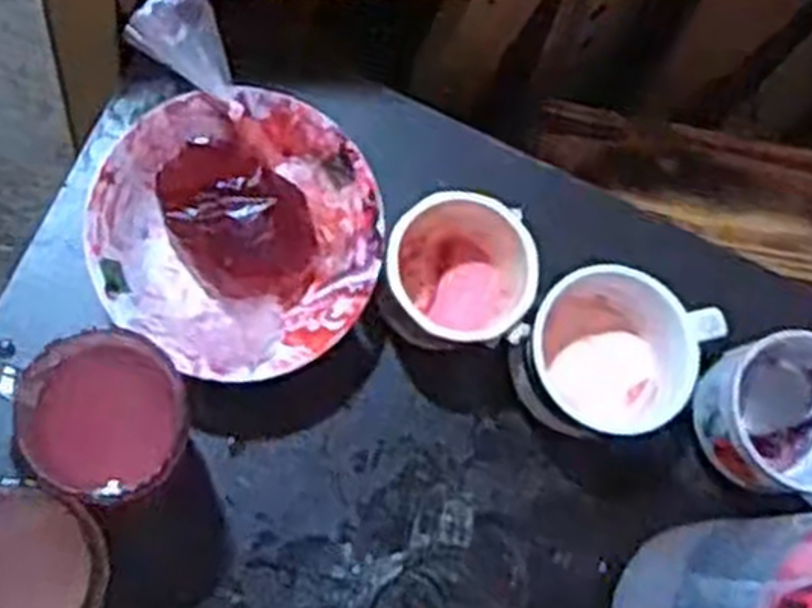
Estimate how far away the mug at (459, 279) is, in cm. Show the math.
Endpoints: (384, 269), (540, 269)
True span: about 8.4 cm
Span in pixels = 540 - 384 = 156 px
Focal length: about 1130 px
Distance from the camera = focal length * true span / span in pixels = 1130 * 8.4 / 156 = 60.8 cm
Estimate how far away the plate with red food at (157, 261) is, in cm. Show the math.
Endpoints: (83, 230), (385, 230)
True span: about 16.5 cm
Span in pixels = 385 - 83 = 302 px
Distance from the camera = focal length * true span / span in pixels = 1130 * 16.5 / 302 = 61.7 cm
